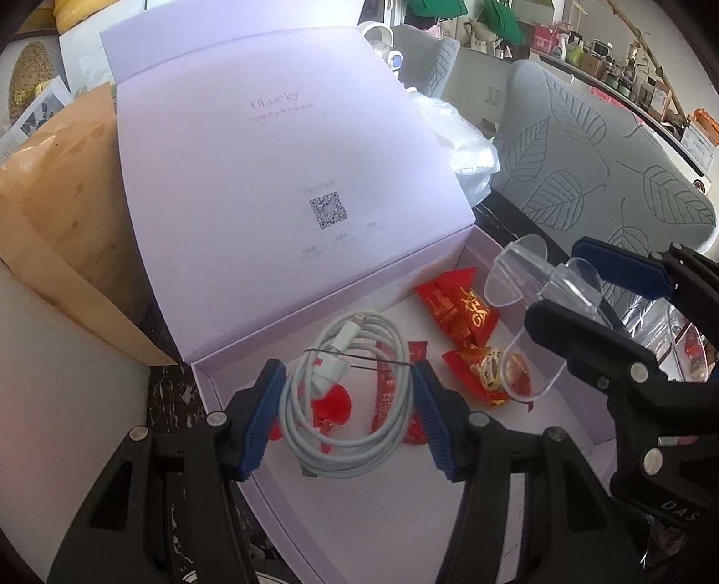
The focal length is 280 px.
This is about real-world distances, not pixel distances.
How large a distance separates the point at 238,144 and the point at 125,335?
0.147m

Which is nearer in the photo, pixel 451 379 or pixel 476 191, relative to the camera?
pixel 451 379

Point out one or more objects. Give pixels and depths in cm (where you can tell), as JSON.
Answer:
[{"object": "red sachet", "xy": [388, 401]}, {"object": "brown paper bag", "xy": [63, 215]}, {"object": "coiled white cable", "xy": [345, 406]}, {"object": "open lilac box", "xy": [544, 414], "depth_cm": 16.9}]

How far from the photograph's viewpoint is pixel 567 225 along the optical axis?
351mm

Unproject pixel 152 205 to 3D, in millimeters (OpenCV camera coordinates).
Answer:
(-118, -50, 122)

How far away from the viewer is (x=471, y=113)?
1.745 meters

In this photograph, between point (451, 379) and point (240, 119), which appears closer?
point (240, 119)

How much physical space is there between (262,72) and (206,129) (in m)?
0.065

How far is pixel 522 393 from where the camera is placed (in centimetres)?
8.8

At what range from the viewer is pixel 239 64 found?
14.1 cm

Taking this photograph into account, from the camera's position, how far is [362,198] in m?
0.167

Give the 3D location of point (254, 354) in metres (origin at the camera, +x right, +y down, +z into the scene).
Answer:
(-0.063, 0.038, 0.158)

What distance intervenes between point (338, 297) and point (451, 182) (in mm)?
124

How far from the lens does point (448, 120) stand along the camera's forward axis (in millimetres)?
216

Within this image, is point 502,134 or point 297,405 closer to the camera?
point 297,405

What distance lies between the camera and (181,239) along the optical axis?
0.129 meters

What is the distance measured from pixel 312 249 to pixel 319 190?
37 mm

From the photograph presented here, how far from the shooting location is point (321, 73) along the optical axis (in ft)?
0.533
